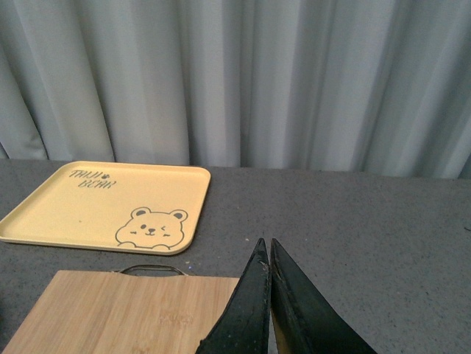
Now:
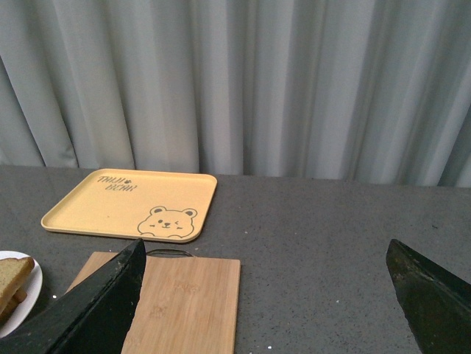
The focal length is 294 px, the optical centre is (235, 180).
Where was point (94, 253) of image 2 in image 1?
[59, 272]
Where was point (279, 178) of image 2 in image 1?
[282, 171]
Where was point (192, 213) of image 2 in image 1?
[182, 216]
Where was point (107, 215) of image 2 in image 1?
[79, 220]
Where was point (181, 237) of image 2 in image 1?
[168, 248]
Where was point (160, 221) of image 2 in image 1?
[143, 227]
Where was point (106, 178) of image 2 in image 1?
[79, 173]
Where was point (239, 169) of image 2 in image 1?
[236, 160]
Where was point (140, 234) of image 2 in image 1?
[119, 244]
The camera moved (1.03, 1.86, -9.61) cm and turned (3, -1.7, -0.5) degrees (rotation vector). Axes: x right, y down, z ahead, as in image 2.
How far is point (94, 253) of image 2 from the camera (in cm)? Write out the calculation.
Match in image 1: (59, 272)
Lens distortion: small
With the camera's turn undone = (59, 272) rotated by (-3, 1.7, 0.5) degrees = (67, 286)
Parallax in y = 286 - 253 = 33 px
Pixels from centre = 286 - 180 = 106 px
Depth = (focal length * move down - pixels from centre * move ahead) / parallax = (294 * 1.86 - 106 * (-9.61)) / 33 = (546.84 - (-1018.66)) / 33 = 1565.5 / 33 = 47.4 cm
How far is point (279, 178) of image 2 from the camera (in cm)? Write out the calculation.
Match in image 1: (282, 171)
Lens distortion: small
With the camera's turn undone = (282, 171) rotated by (-3, 1.7, 0.5) degrees = (291, 187)
Parallax in x = 291 - 279 = 12 px
Pixels from centre = 291 - 235 = 56 px
Depth = (focal length * move right - pixels from centre * move ahead) / parallax = (294 * 1.03 - 56 * (-9.61)) / 12 = (302.82 - (-538.16)) / 12 = 840.98 / 12 = 70.1 cm
